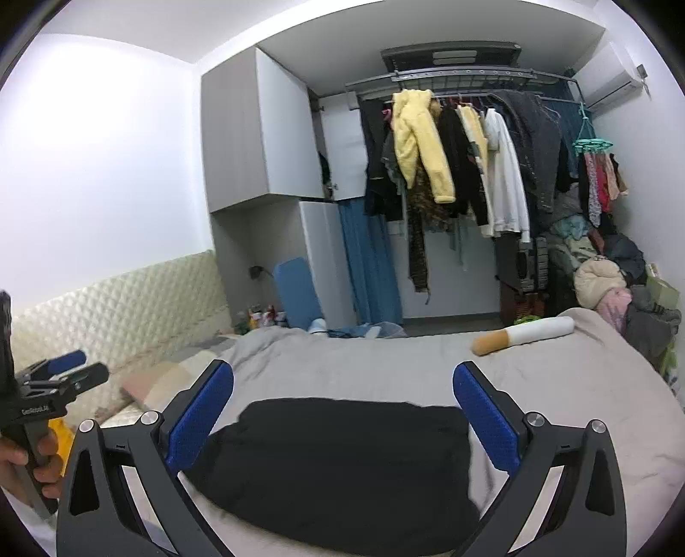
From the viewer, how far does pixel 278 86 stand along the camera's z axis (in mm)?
1340

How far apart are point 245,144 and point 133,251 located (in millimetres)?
832

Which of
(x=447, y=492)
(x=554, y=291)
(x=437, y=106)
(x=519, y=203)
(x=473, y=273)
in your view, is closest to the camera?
(x=447, y=492)

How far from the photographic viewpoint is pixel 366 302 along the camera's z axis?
246.1cm

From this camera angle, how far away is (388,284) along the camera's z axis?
2.409 m

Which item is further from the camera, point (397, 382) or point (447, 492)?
point (397, 382)

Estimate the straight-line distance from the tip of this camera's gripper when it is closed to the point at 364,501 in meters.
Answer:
0.302

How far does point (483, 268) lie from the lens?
2.222 meters

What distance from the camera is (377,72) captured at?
5.409ft

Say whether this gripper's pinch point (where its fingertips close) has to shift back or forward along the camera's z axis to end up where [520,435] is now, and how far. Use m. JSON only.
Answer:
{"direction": "back", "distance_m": 0.072}

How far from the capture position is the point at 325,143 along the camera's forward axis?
7.078 ft

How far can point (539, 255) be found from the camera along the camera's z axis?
1.493 meters

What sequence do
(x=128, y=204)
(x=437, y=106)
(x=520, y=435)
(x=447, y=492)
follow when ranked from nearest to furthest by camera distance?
(x=520, y=435) < (x=447, y=492) < (x=128, y=204) < (x=437, y=106)

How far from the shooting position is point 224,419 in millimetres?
682

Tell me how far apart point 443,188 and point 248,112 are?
1150 millimetres

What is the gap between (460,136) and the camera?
110.8 centimetres

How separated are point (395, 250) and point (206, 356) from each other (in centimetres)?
188.5

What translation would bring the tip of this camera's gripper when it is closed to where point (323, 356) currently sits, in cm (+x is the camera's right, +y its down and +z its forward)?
(-7.0, 25.0, 92.5)

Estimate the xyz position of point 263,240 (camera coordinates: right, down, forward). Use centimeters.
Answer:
(-54.4, -32.5, 179.6)

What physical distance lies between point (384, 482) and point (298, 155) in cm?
178.0

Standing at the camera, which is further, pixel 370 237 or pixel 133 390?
pixel 370 237

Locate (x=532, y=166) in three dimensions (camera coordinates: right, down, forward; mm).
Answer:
(1149, -711, 1132)

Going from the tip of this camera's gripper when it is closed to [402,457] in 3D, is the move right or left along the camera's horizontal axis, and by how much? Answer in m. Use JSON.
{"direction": "right", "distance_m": 0.096}

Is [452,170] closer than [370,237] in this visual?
Yes

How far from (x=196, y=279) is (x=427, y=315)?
2072 mm

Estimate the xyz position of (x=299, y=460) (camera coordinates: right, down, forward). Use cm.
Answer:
(-6.6, 28.0, 35.4)

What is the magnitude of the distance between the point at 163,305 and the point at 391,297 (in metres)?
1.910
